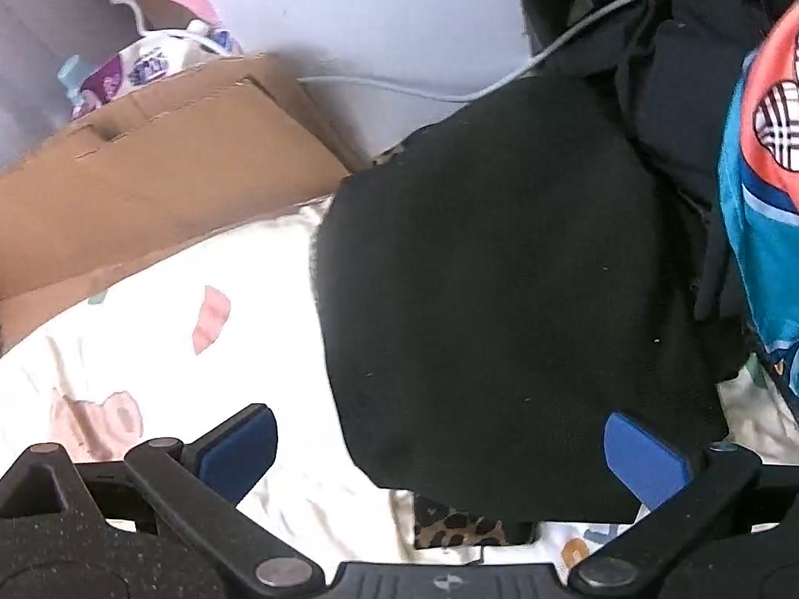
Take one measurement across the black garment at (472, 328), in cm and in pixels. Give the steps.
Real span ≈ 26.1 cm
Edge pixels: (328, 369), (677, 272)
Apparent span = sqrt((677 - 328)^2 + (369 - 272)^2) = 362 px
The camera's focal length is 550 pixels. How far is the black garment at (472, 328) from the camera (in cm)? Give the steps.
Distance from the camera = focal length * real span / apparent span = 550 * 26.1 / 362 = 39.7 cm
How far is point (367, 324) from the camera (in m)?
0.38
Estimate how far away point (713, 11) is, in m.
0.41
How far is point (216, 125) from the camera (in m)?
0.43
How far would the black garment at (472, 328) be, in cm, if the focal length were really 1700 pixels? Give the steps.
Distance from the camera = focal length * real span / apparent span = 1700 * 26.1 / 362 = 122.6 cm
